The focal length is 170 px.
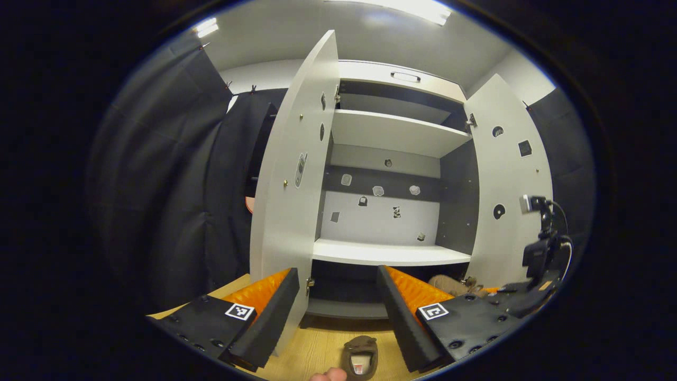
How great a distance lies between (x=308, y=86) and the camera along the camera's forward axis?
0.693 ft

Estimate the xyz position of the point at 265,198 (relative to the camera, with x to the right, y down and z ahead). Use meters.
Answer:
(-0.069, 0.006, 0.153)

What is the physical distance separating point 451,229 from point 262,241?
670 millimetres

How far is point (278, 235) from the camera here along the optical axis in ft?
0.607

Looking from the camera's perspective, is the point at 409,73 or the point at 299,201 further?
the point at 409,73

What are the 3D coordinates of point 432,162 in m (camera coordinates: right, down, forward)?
(0.457, -0.164, 0.704)

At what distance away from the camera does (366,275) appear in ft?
2.093

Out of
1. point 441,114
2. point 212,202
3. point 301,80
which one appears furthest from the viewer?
point 212,202

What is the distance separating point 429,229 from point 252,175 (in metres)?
0.972

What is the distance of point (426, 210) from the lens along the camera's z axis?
67.4 centimetres

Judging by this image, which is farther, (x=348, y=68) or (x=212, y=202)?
(x=212, y=202)

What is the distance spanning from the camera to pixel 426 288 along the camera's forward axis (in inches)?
3.62

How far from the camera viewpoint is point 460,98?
43.9 cm

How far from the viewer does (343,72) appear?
0.493 m

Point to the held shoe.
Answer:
(449, 286)

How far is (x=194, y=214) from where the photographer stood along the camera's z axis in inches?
27.82

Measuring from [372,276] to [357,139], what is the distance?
667 millimetres

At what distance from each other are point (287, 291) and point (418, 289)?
10.0 centimetres
